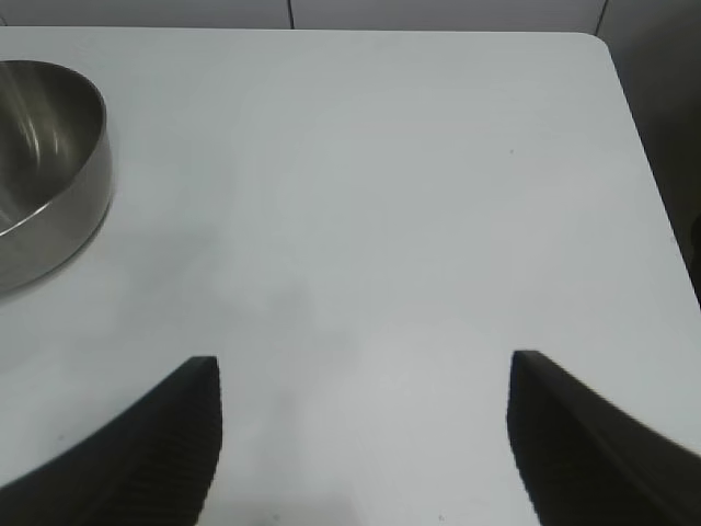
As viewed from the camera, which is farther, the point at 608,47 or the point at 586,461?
the point at 608,47

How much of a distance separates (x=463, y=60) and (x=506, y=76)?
0.163 ft

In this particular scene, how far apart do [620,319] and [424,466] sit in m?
0.168

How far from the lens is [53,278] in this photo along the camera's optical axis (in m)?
0.392

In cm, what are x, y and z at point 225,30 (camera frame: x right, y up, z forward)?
(-14.5, 24.8, 63.5)

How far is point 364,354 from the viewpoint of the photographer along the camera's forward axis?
0.353 m

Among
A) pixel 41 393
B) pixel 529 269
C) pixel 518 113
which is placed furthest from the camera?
pixel 518 113

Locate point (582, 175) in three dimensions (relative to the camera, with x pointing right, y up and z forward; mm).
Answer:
(189, 62, 468)

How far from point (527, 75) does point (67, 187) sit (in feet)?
1.454

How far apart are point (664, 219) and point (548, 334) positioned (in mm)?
154

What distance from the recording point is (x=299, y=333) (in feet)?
1.192

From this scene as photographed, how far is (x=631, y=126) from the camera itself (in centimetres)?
51.6

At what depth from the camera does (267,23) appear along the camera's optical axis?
26.66 inches

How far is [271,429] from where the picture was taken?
320 millimetres

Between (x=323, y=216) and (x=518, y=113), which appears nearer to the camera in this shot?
(x=323, y=216)

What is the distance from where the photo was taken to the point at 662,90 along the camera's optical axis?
2.305 feet

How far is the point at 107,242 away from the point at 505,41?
0.462 m

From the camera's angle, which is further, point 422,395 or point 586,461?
point 422,395

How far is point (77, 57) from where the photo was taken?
1.944 feet

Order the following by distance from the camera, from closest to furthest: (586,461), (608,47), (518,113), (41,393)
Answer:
(586,461) < (41,393) < (518,113) < (608,47)

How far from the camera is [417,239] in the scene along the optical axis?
42.0 centimetres

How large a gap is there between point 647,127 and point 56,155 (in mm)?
695

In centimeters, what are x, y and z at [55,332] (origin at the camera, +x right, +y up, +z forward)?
(-19.1, -5.2, 36.3)
